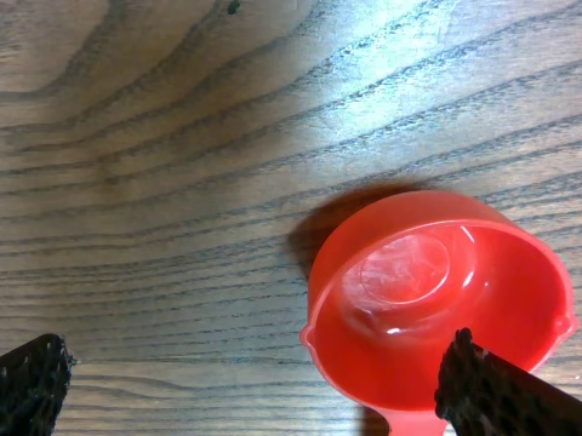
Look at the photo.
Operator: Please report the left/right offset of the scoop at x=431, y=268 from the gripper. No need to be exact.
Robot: 5 centimetres right
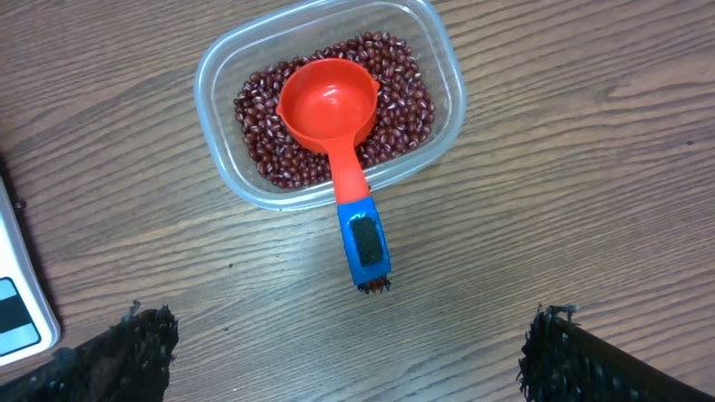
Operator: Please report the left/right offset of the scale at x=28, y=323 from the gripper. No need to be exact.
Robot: 25 centimetres left
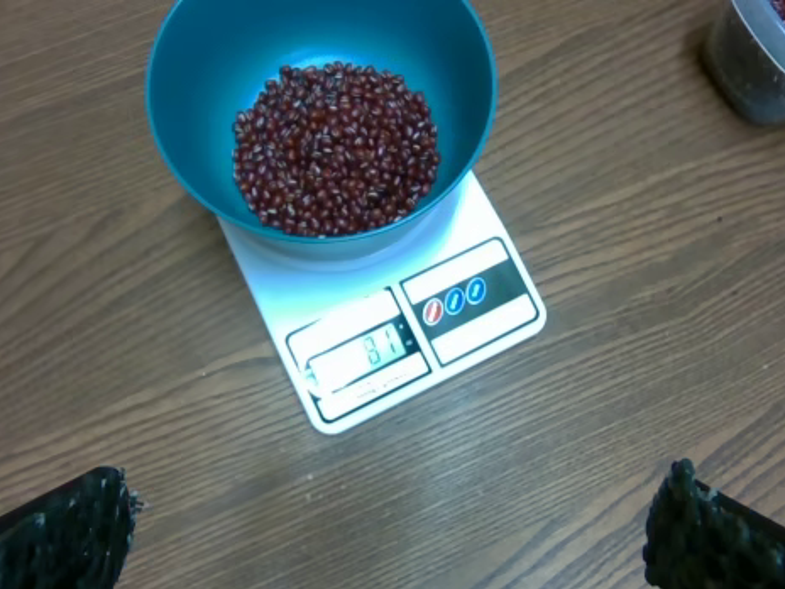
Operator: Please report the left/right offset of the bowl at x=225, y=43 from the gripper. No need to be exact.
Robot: 9 centimetres left
